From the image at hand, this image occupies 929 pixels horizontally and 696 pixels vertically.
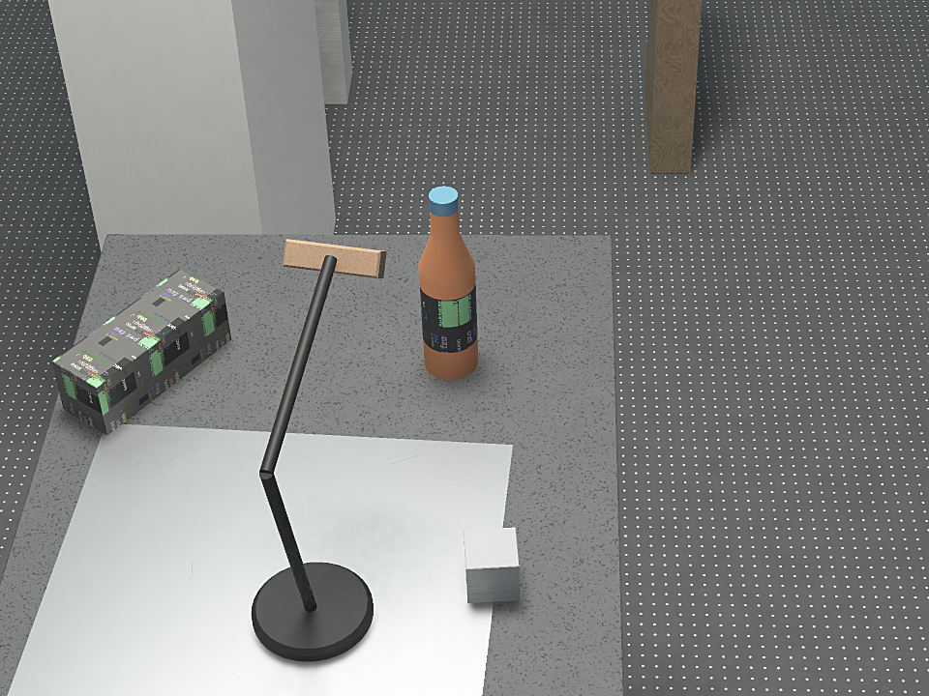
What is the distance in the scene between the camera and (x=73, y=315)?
346.1 cm

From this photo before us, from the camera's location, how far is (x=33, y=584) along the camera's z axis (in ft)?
5.88

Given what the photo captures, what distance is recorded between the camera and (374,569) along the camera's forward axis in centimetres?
179.0

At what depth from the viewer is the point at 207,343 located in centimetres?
201.9

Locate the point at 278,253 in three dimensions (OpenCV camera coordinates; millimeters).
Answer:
(-222, -113, 2169)

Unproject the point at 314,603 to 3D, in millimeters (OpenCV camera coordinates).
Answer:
(-142, 243, 1724)

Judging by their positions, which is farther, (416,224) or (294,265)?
(416,224)

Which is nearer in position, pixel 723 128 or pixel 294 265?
pixel 294 265

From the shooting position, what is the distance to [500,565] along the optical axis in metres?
1.72

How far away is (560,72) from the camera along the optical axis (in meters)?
4.03

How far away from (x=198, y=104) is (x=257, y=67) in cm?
14.4

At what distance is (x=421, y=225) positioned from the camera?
3.63 meters

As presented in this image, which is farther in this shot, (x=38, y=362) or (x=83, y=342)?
(x=38, y=362)

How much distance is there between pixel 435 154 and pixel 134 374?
6.400 feet

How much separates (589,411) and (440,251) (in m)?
0.24

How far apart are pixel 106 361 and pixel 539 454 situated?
1.537 ft

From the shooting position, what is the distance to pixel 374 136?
3.87 m
